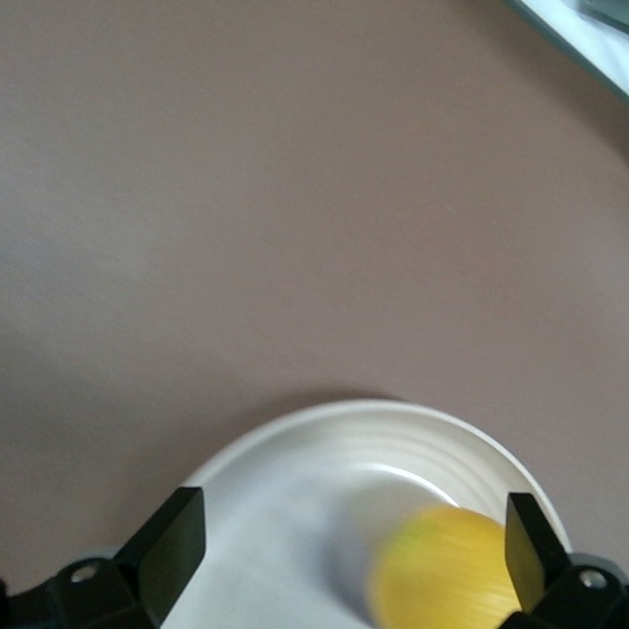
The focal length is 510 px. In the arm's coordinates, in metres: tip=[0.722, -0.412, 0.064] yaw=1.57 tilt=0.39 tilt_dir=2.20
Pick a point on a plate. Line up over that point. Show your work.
Plate: pixel (292, 469)
Going straight down, the gripper lands at: (323, 487)
Gap right in the picture ≈ -0.013 m
Gap up in the picture ≈ 0.008 m
Picture right, in the arm's axes = (cos(yaw), sin(yaw)) = (cos(1.57), sin(1.57)) = (0.001, 1.000)
Picture up, in the arm's axes = (-sin(yaw), cos(yaw)) = (-1.000, 0.001)
Move = gap right × picture right + gap up × picture up = -0.013 × (0.001, 1.000) + 0.008 × (-1.000, 0.001) = (-0.008, -0.013) m
Goal = tip + move = (0.722, -0.412) + (-0.008, -0.013) = (0.714, -0.425) m
Distance to move = √((-0.008)² + (-0.013)²) = 0.015 m
Lined up before the move (within 0.02 m)? 0.015 < 0.02, so yes
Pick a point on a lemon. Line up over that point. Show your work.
Lemon: pixel (444, 578)
Going straight down, the gripper lands at: (323, 487)
Gap right in the picture ≈ 0.033 m
Gap up in the picture ≈ -0.025 m
Picture right, in the arm's axes = (cos(yaw), sin(yaw)) = (cos(1.57), sin(1.57)) = (0.001, 1.000)
Picture up, in the arm's axes = (-sin(yaw), cos(yaw)) = (-1.000, 0.001)
Move = gap right × picture right + gap up × picture up = 0.033 × (0.001, 1.000) + (-0.025) × (-1.000, 0.001) = (0.025, 0.033) m
Goal = tip + move = (0.722, -0.412) + (0.025, 0.033) = (0.747, -0.379) m
Distance to move = √(0.025² + 0.033²) = 0.041 m
Lined up before the move (within 0.02 m)? 0.041 ≥ 0.02, so no
